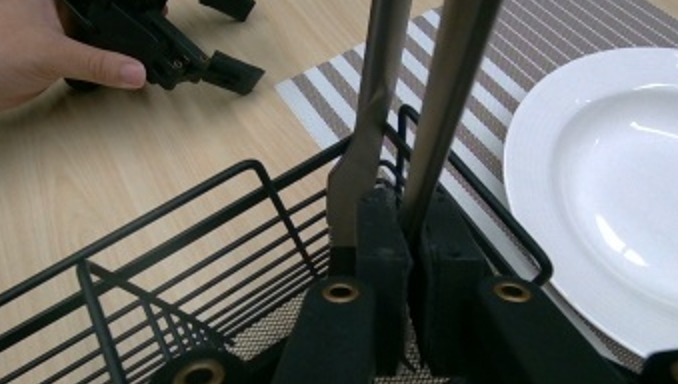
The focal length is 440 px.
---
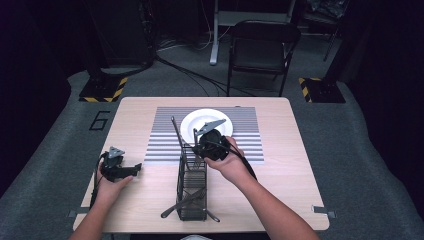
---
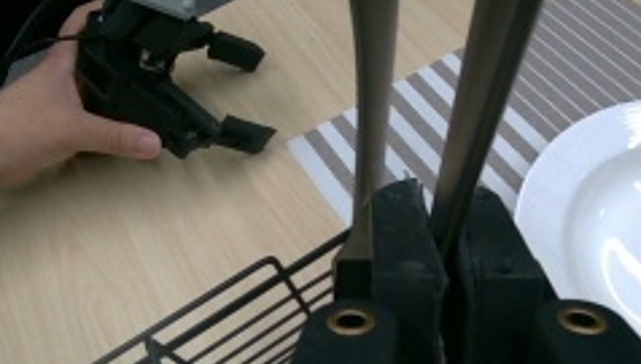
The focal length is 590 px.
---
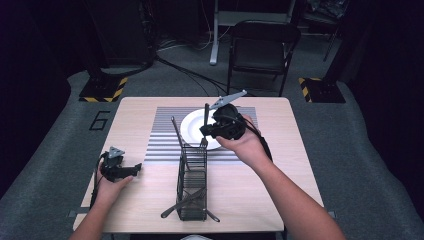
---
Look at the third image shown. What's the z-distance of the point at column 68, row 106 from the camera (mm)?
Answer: About 380 mm from the camera.
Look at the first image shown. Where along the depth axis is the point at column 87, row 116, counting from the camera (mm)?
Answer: The point at column 87, row 116 sits about 332 mm away.
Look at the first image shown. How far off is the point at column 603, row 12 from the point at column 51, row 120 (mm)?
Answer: They're about 442 mm apart.
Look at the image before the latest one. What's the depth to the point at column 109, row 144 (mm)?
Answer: That's 381 mm.
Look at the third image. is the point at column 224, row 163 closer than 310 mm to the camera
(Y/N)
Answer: N.
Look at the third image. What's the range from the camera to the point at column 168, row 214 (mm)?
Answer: About 417 mm.
